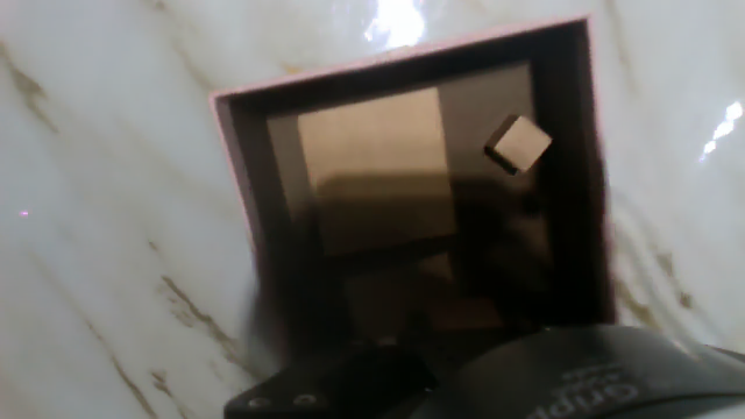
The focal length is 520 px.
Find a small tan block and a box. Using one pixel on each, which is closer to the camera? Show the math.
Small tan block: pixel (518, 143), depth ≈ 25.2 cm
Box: pixel (384, 205), depth ≈ 22.0 cm
Comparison: 22.0 < 25.2
Answer: box
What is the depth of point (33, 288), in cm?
29.4
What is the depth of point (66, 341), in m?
0.30
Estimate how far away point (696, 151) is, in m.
0.28
